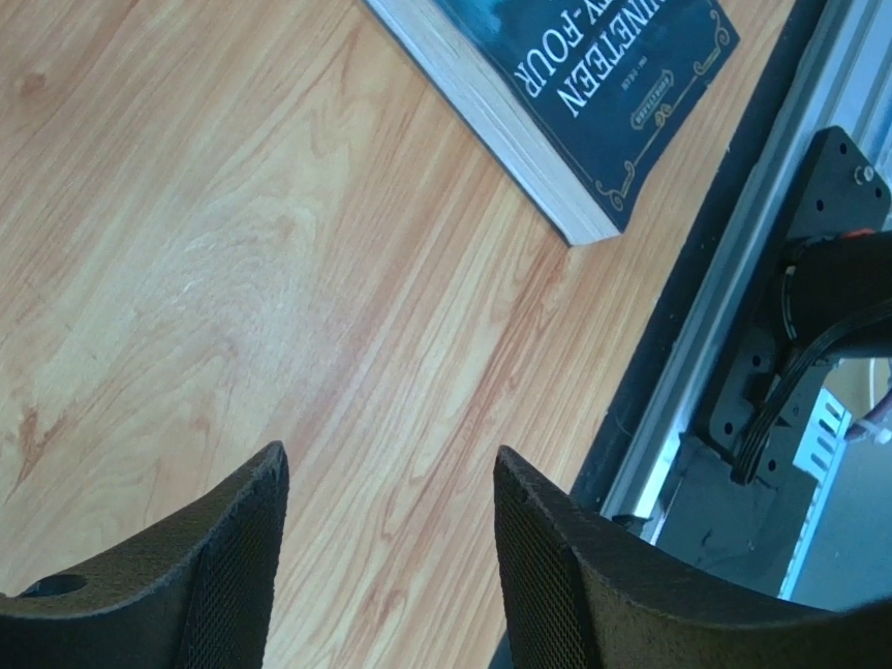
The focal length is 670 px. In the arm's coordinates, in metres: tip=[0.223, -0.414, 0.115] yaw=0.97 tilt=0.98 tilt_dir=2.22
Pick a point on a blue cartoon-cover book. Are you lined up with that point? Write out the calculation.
Blue cartoon-cover book: pixel (606, 63)
Where the gripper would land, going straight down: (271, 438)
Error right in the picture ≈ 0.136 m
Error up in the picture ≈ 0.159 m
Picture right, in the arm's axes = (cos(yaw), sin(yaw)) = (cos(0.97), sin(0.97)) = (0.565, 0.825)
Picture up, in the arm's axes = (-sin(yaw), cos(yaw)) = (-0.825, 0.565)
Move = error right · picture right + error up · picture up = 0.136 · (0.565, 0.825) + 0.159 · (-0.825, 0.565) = (-0.054, 0.202) m
Goal = tip + move = (0.223, -0.414) + (-0.054, 0.202) = (0.169, -0.212) m
Distance to move = √((-0.054)² + 0.202²) = 0.209 m
Lined up (within 0.02 m)? 0.209 ≥ 0.02, so no
